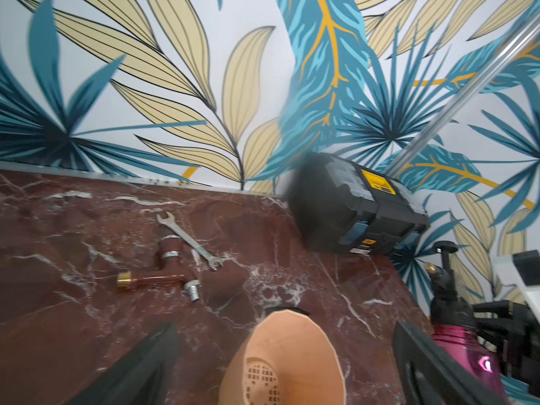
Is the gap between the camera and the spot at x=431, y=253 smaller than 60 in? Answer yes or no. Yes
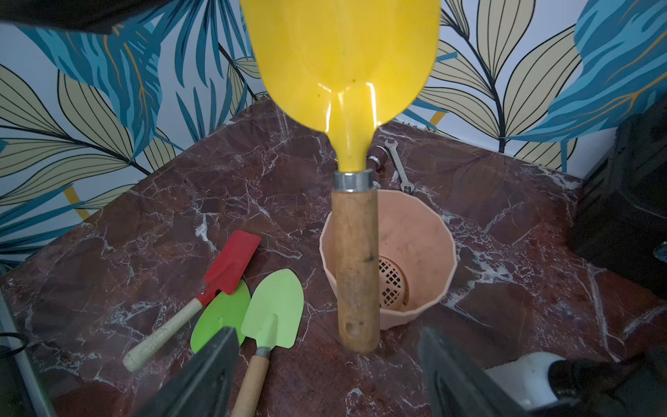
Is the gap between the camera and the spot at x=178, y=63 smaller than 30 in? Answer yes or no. Yes
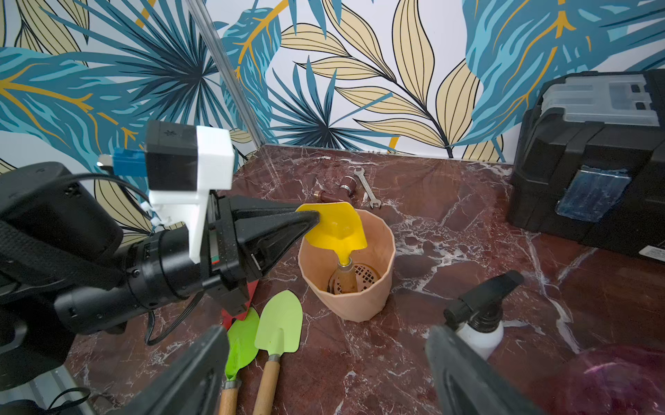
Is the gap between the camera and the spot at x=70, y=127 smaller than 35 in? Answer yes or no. Yes
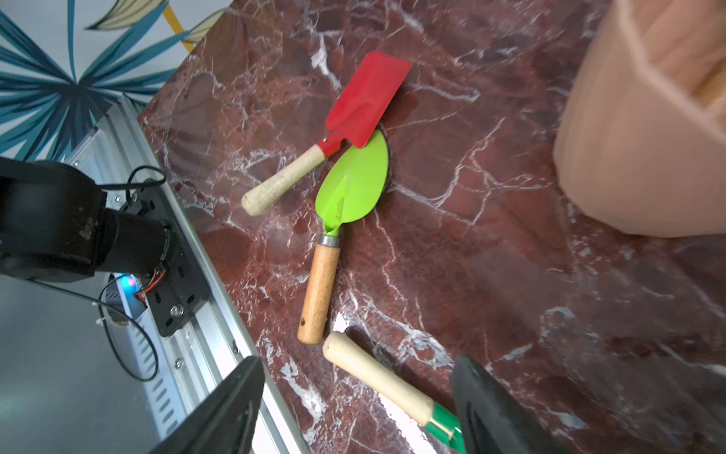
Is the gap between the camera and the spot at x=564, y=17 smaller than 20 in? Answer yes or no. Yes
